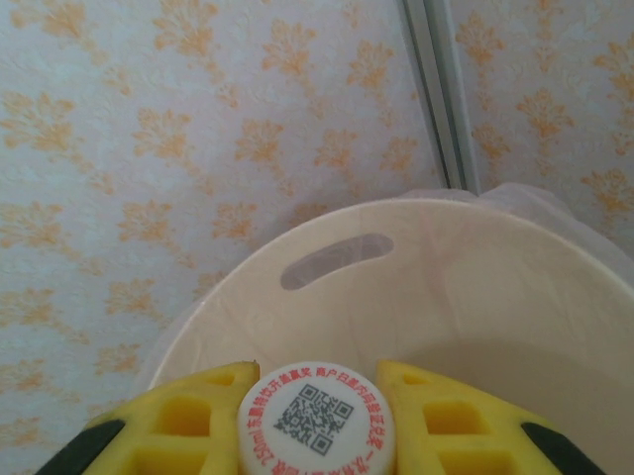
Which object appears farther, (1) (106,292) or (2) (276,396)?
(1) (106,292)

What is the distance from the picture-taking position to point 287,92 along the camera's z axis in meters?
0.388

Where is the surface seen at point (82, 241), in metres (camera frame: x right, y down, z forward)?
(-0.231, 0.007, 0.373)

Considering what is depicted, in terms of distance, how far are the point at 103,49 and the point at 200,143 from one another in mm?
108

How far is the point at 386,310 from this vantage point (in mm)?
336

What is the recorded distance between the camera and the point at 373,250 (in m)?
0.287

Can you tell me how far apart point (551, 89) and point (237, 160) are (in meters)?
0.299

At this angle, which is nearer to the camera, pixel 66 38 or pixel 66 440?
pixel 66 38

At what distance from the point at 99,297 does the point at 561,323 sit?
422 mm

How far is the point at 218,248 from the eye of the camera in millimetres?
448

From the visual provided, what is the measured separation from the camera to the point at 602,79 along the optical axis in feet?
0.937

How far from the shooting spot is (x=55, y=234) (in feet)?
1.173

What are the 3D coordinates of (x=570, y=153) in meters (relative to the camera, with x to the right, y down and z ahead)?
(0.234, -0.076, 0.360)

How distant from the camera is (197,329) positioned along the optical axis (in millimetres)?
257

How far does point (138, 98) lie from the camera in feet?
1.085

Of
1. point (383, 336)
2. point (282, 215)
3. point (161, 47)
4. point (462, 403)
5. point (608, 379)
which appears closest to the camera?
point (462, 403)

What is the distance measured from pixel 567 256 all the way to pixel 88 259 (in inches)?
15.93

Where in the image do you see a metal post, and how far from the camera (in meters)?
[436,89], 0.436 meters
